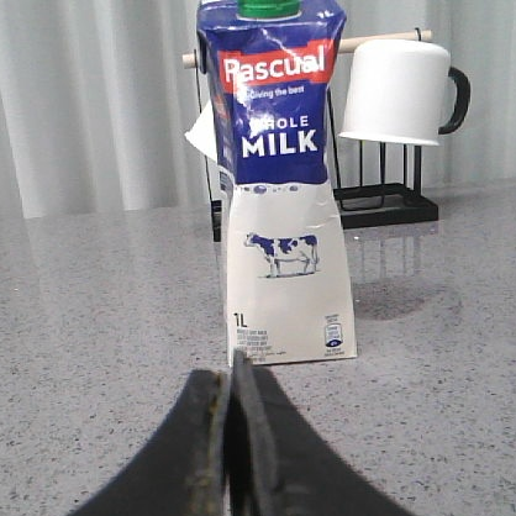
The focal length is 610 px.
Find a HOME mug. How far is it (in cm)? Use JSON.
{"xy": [398, 77], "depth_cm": 53.9}
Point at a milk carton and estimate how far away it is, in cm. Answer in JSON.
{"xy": [289, 305], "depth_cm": 33.6}
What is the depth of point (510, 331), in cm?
37.4
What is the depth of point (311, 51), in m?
0.289
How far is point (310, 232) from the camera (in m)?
0.316
